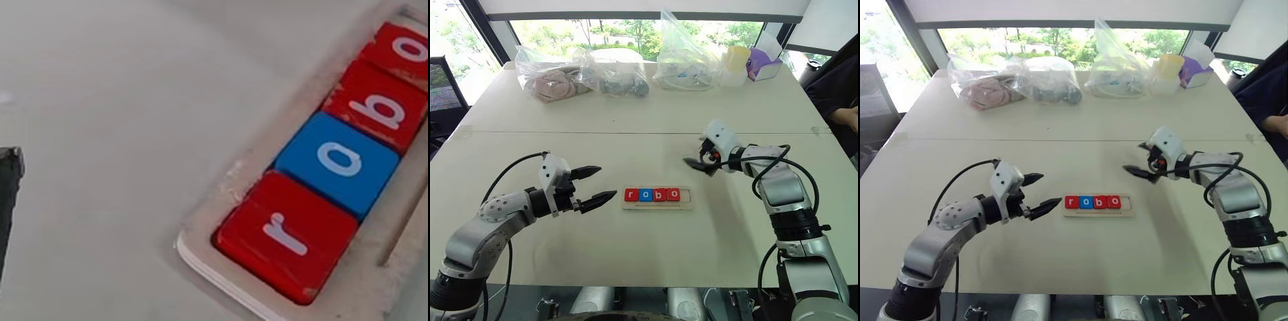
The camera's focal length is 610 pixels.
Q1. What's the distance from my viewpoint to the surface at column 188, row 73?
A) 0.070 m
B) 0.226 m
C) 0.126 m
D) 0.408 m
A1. B

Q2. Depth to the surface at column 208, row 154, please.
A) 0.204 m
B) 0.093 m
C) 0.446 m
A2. A

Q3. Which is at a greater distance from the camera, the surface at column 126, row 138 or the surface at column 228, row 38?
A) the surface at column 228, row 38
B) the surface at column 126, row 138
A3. A

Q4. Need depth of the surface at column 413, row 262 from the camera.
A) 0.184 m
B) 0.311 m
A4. A

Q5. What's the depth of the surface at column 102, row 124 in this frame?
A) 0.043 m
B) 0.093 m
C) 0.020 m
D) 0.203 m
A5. D

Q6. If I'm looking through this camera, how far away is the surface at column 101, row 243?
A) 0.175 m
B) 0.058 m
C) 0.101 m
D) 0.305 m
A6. A

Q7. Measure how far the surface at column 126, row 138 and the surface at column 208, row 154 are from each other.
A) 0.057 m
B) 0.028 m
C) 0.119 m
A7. B

